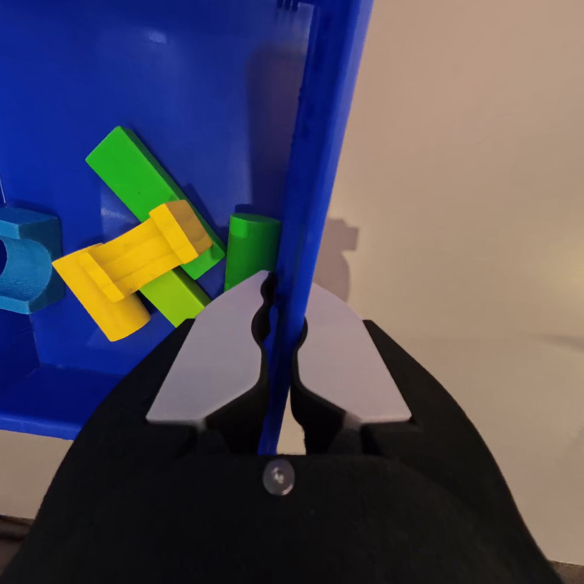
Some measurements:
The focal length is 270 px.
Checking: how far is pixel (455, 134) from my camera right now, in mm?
160 millimeters
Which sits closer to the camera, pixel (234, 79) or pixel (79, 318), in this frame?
pixel (234, 79)
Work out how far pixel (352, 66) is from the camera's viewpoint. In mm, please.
68 millimeters
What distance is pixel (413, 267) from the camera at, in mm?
191 millimeters
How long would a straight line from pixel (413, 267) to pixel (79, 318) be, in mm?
253 millimeters
